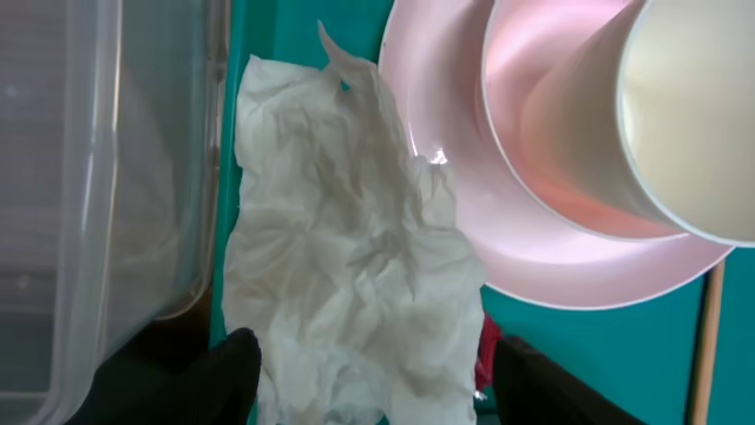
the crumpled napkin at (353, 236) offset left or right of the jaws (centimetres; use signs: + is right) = -0.9
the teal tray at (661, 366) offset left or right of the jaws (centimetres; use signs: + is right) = +14.8
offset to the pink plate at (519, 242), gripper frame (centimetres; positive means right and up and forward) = +6.7, -2.0, +8.7
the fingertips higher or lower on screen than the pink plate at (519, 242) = lower
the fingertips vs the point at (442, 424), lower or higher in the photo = higher
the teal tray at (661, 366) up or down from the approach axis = down
